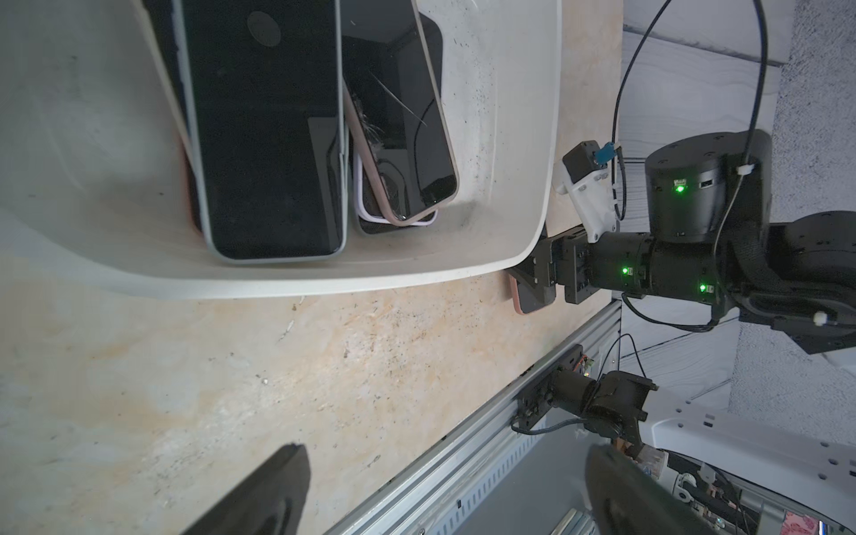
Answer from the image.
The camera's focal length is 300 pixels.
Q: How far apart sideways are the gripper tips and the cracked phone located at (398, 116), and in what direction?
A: 2.8 centimeters to the left
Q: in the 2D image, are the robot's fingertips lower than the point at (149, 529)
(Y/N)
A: N
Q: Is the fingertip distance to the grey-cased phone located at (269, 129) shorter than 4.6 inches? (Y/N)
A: N
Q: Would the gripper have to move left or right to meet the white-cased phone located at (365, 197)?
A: Left
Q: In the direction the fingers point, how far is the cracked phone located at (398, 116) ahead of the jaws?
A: 18.3 centimeters
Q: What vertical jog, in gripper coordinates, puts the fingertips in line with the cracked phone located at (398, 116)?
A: 9.0 centimeters up
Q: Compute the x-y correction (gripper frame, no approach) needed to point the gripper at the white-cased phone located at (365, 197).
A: 5.3 centimeters to the left, then 3.9 centimeters up
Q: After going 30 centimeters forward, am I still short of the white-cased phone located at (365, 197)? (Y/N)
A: N
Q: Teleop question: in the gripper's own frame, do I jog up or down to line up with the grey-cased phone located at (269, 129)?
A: Up
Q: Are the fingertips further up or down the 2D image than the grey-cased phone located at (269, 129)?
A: Down
